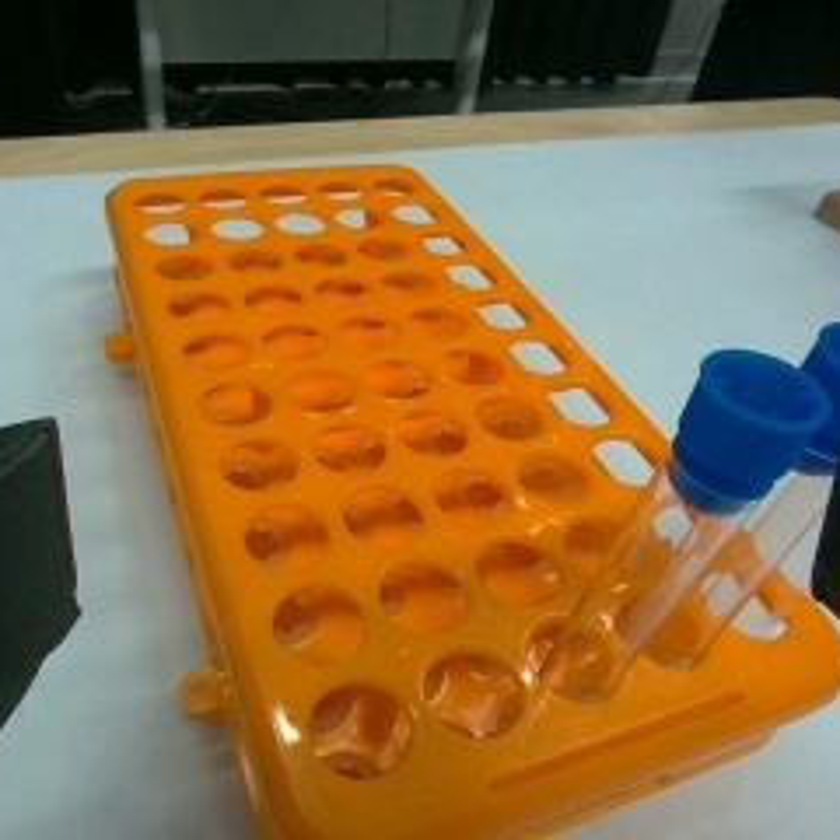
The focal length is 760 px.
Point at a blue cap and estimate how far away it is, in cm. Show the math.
Location: (754, 411)
Edge pixels: (704, 510), (778, 363)
Size in pixels = sqrt((778 - 704)^2 + (510 - 363)^2) = 165 px
True size ≈ 2.2 cm
Distance from the camera = focal length * true size / size in pixels = 760 * 2.2 / 165 = 10.1 cm
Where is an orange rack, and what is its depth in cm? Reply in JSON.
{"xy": [411, 453], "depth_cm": 18.7}
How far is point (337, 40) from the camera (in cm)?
173.3
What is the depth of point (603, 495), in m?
0.184
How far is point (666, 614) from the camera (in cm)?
12.9
